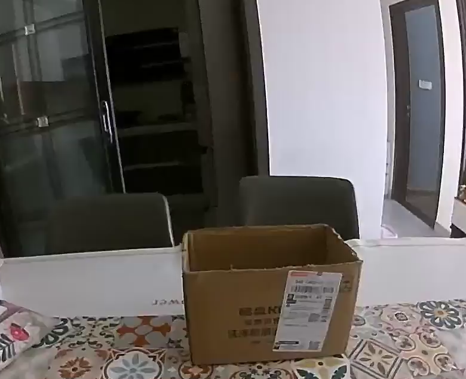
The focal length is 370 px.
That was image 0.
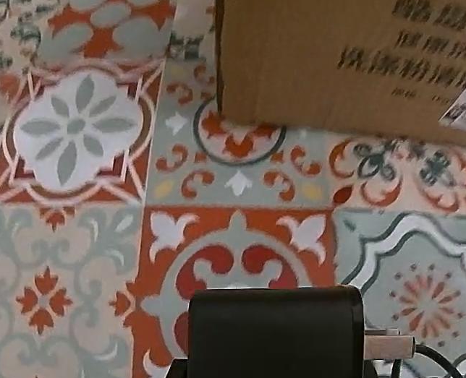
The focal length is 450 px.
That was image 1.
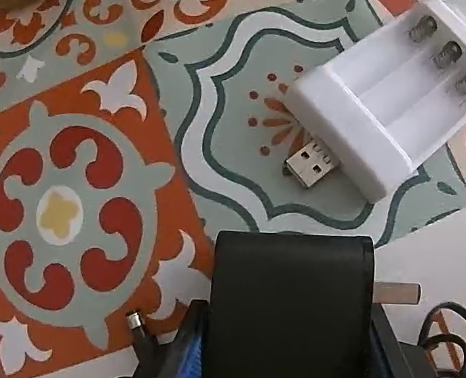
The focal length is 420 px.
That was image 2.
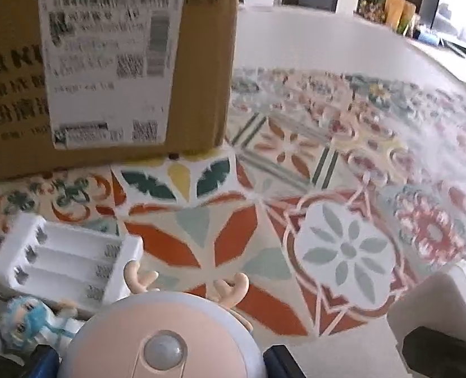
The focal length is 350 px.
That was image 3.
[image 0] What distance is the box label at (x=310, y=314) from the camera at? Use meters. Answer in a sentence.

It's about 0.46 meters away.

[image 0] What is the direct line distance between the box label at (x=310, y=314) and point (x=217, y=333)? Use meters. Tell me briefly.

Close to 0.13 meters.

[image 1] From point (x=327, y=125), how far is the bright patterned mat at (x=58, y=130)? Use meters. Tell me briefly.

0.15 meters or so.

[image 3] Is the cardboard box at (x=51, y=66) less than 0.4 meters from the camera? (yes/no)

Yes.

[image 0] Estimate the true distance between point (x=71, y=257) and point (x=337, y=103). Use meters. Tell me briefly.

~1.34 meters

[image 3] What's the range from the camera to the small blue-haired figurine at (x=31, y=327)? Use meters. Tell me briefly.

0.12 meters.

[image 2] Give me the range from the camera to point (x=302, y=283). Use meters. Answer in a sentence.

Its depth is about 0.10 meters.

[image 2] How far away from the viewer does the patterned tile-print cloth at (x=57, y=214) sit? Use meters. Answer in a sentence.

The camera is 0.14 meters from the patterned tile-print cloth at (x=57, y=214).

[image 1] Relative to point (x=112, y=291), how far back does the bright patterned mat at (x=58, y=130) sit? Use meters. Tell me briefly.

Estimated 0.04 meters.

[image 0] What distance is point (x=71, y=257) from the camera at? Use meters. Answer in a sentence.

That's 0.86 meters.

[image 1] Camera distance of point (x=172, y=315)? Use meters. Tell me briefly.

Estimated at 0.19 meters.

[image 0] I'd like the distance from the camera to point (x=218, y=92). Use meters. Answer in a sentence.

The camera is 1.83 meters from point (x=218, y=92).

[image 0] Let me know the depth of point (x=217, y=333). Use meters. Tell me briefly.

Around 0.46 meters.

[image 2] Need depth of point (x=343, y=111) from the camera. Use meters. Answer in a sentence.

It's 0.12 meters away.

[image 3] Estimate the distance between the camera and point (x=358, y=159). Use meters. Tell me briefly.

Approximately 0.28 meters.

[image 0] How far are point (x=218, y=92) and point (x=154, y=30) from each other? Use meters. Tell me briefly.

Roughly 0.52 meters in a straight line.

